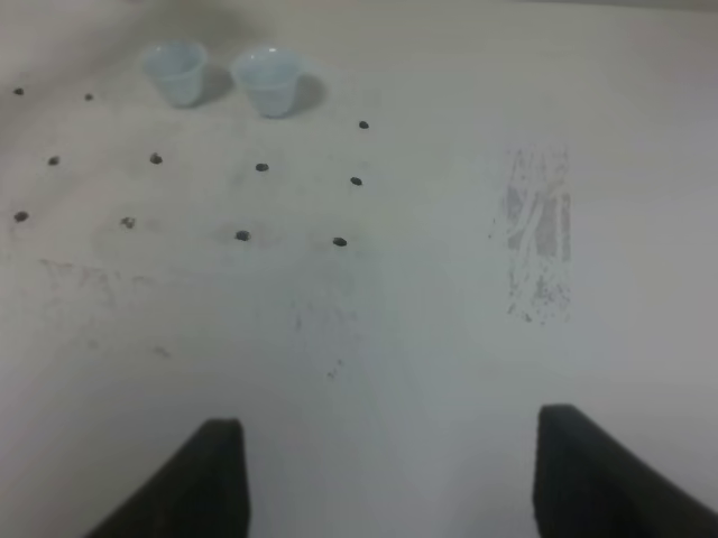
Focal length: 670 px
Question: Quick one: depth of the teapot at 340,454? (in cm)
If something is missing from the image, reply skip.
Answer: skip

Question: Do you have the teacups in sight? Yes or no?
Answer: yes

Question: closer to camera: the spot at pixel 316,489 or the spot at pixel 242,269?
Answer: the spot at pixel 316,489

